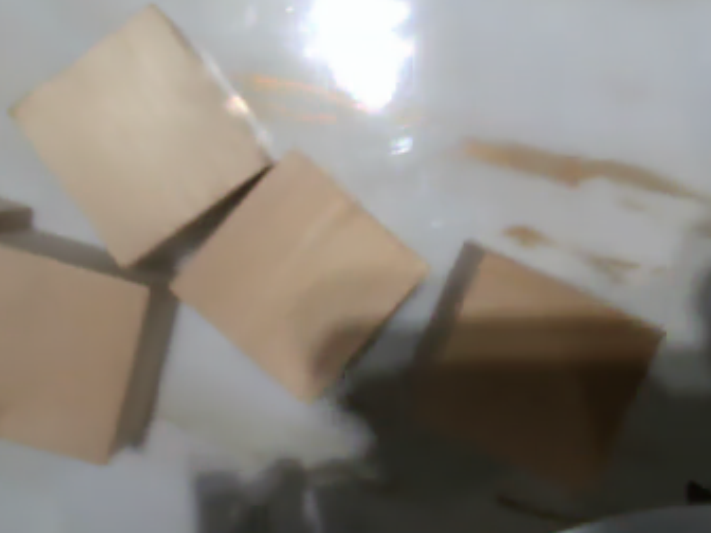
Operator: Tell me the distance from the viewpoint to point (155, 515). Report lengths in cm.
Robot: 29.8
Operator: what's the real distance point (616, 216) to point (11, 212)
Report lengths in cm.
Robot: 18.0
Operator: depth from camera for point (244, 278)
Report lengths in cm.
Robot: 24.7
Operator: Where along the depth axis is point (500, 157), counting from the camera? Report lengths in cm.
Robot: 29.4
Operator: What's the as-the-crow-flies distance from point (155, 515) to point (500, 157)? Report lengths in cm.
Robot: 15.5
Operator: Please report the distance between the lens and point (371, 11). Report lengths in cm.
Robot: 29.1
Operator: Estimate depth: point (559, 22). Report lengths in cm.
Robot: 29.2
